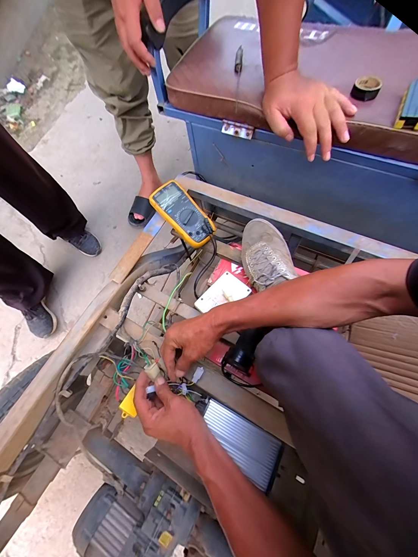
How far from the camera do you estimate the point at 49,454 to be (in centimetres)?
55.3

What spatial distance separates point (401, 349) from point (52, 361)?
0.690 meters

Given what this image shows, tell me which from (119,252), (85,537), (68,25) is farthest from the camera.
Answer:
(119,252)

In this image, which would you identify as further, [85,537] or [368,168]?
[85,537]

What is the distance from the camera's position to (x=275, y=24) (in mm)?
326

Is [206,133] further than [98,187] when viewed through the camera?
No

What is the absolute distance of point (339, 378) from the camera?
0.210m

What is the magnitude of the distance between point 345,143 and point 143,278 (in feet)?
1.640

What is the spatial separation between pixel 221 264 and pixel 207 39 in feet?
1.796

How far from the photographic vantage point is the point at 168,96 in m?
0.509

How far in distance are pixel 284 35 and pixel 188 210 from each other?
33.6cm

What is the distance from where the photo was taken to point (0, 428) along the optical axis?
16.43 inches

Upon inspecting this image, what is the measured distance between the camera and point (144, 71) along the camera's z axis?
0.469 m

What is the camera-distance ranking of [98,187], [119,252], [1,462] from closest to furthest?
[1,462] → [119,252] → [98,187]

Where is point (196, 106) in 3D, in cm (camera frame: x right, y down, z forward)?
(-2.7, -37.4, 48.3)

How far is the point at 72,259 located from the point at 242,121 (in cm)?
93.0

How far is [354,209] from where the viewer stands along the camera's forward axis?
519 mm

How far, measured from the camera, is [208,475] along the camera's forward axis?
326mm

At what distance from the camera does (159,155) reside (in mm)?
1199

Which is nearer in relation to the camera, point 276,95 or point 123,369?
point 276,95

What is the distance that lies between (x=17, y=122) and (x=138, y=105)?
1.110m

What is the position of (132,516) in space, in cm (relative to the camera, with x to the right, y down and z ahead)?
(-18.3, 57.0, 53.2)

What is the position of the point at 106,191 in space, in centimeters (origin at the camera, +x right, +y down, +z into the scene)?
(-52.1, -44.6, 113.5)
